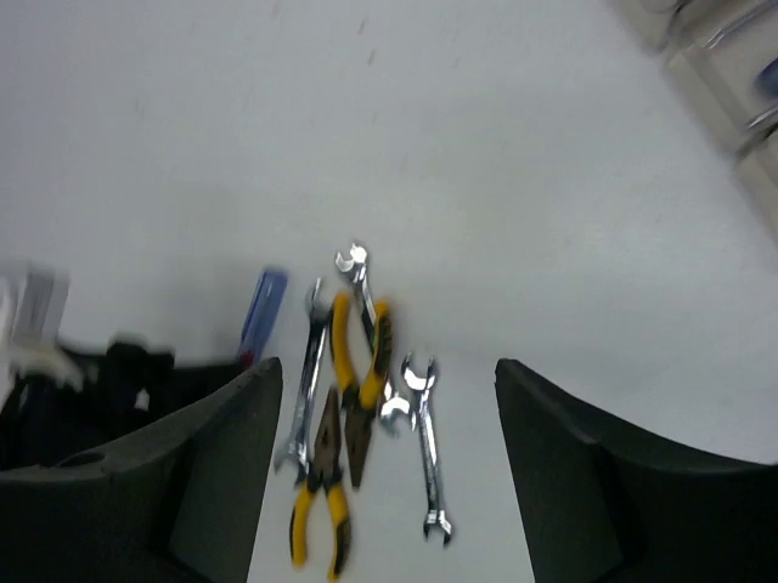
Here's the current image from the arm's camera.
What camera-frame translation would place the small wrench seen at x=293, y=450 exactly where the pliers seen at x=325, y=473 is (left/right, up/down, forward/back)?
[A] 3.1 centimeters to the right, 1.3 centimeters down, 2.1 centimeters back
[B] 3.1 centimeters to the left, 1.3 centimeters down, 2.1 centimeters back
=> [A]
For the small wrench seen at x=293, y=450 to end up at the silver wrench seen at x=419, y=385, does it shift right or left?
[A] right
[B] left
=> [A]
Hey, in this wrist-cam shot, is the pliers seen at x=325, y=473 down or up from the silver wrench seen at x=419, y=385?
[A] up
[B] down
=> [B]
